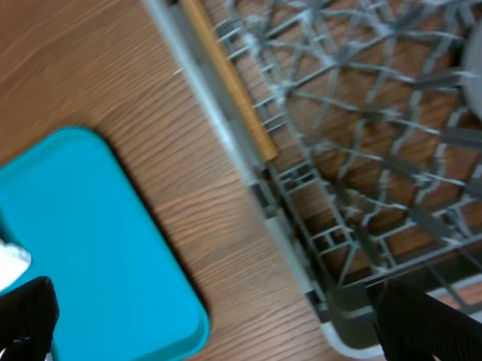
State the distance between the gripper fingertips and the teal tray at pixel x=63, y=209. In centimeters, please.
~36.2 cm
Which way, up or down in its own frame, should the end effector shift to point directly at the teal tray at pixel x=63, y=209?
Down
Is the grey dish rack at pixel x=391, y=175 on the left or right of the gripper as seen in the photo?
Right
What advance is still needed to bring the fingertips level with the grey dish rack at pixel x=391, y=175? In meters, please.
~0.221 m
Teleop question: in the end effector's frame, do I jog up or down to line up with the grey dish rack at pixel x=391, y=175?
Down
